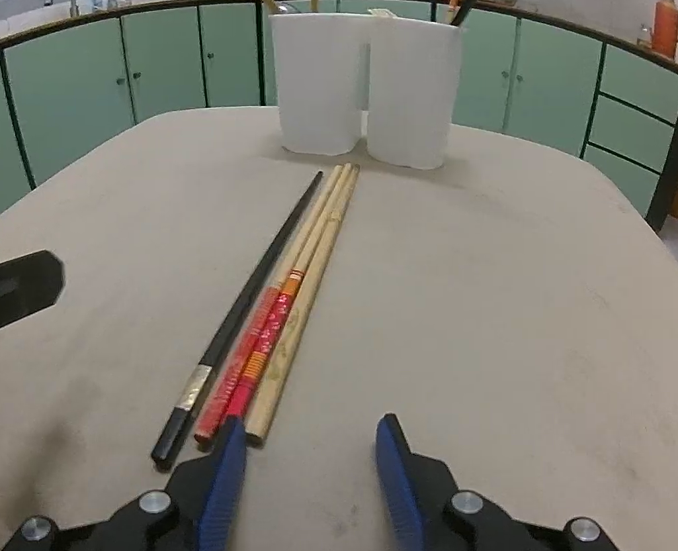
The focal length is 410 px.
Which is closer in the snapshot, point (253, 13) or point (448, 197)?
point (448, 197)

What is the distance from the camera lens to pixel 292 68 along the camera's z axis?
0.968ft

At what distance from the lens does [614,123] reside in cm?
131.3

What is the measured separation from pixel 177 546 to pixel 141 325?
12.2 centimetres

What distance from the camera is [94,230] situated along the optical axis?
0.766 feet

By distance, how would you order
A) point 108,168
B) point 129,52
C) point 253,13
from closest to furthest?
point 108,168, point 129,52, point 253,13

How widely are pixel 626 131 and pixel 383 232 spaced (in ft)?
5.55

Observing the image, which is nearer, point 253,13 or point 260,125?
point 260,125

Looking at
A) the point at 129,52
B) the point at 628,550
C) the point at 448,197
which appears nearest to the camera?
the point at 628,550

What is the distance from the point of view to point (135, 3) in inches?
64.01

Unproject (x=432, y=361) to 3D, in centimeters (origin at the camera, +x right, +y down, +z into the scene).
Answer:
(3.7, 3.3, 15.5)

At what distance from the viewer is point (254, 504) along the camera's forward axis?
0.343 ft

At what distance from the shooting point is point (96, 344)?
153 mm

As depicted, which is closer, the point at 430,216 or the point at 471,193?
the point at 430,216

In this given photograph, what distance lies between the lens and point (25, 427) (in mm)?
114

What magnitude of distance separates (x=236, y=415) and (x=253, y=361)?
0.090 ft

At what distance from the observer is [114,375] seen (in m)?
0.14

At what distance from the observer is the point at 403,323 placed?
6.77 inches

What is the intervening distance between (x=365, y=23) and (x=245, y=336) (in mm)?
244

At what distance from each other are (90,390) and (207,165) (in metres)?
0.23

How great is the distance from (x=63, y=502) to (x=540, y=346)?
19.8 cm

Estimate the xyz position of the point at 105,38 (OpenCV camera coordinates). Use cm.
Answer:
(-83.8, -92.8, 114.7)

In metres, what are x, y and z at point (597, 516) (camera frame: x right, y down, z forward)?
(0.090, 0.077, 0.098)
